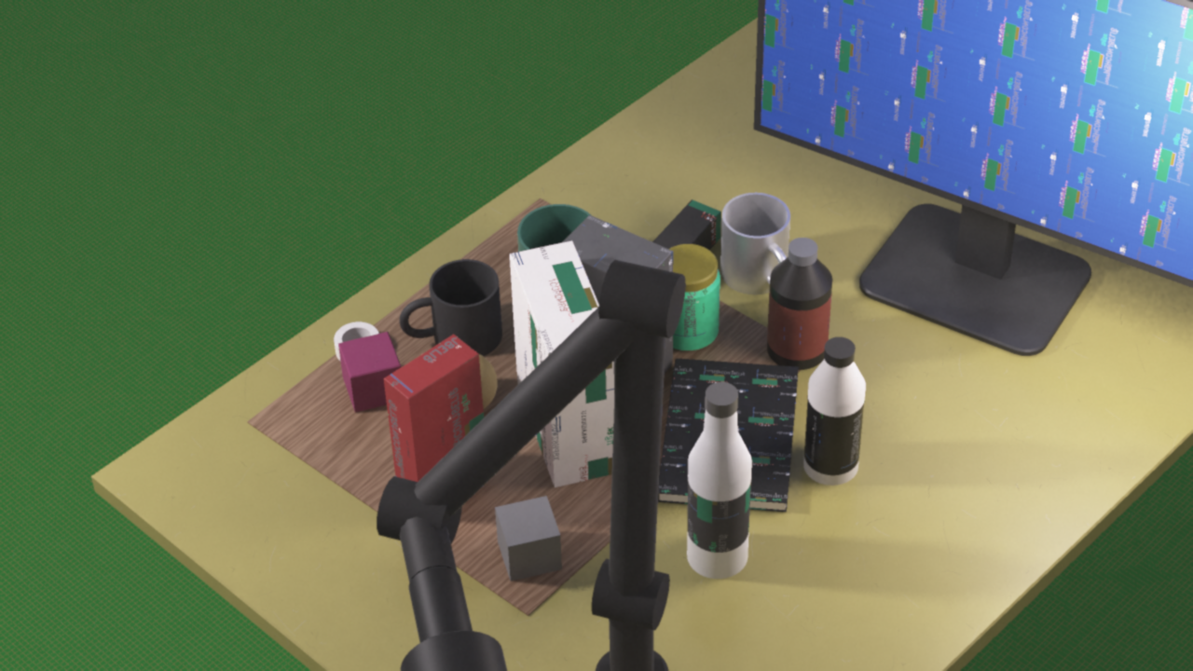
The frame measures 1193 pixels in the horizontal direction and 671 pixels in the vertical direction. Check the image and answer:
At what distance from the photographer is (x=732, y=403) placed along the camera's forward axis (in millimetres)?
2125

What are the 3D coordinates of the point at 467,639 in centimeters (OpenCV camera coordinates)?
(-10.2, 24.0, 182.9)

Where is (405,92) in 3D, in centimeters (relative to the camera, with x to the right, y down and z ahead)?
(-35.1, -44.7, 427.5)

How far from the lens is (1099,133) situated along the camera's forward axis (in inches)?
92.06

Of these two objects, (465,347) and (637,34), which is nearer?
(465,347)

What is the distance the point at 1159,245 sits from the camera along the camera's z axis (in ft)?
7.835

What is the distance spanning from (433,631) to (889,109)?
2.921 feet

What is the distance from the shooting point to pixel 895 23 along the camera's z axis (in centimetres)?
238.9

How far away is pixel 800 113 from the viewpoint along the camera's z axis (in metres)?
2.541

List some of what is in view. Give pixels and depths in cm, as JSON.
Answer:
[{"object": "monitor", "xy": [996, 143], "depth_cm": 241.8}, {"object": "bottle", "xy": [719, 489], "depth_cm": 218.2}]

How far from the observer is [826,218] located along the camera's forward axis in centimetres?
264.4

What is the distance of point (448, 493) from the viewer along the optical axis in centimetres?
192.8

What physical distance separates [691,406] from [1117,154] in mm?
504

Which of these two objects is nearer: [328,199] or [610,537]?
[610,537]

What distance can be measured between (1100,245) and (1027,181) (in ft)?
0.334

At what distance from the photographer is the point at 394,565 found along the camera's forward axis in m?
2.295

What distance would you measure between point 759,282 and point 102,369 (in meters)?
1.584

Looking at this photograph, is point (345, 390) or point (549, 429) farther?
point (345, 390)
